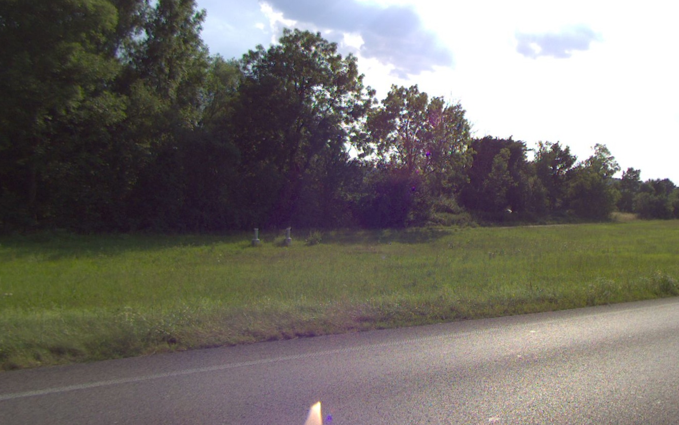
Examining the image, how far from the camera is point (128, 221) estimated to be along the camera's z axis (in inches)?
1220

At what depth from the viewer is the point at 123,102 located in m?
32.3

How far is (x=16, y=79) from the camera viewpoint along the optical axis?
26.3m

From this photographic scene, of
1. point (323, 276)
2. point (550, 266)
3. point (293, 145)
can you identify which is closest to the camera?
point (323, 276)

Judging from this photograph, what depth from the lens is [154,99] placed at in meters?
33.1

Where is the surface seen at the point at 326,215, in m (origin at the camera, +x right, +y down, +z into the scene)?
(-0.95, 0.23, 41.17)

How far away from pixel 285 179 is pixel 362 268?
23.1m

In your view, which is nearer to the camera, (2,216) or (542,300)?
(542,300)

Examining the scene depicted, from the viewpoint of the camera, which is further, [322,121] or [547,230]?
[547,230]

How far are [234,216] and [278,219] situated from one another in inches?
155

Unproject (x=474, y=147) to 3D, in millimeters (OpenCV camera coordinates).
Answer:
(17509, -8072, 63399)

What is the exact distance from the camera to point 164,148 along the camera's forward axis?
3253 centimetres

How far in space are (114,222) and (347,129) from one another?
69.4ft

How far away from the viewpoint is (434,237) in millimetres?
32065

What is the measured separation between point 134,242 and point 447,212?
115 feet

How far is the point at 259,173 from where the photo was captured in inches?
1429

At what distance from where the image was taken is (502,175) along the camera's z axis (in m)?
64.0

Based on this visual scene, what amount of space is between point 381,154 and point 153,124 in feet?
75.7

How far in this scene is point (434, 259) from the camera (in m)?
19.6

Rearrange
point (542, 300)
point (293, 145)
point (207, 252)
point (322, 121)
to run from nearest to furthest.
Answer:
point (542, 300)
point (207, 252)
point (322, 121)
point (293, 145)

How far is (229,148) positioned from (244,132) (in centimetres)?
909

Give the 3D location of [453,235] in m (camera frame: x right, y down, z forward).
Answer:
(8.10, 1.56, 34.84)

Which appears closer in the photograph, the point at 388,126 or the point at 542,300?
the point at 542,300
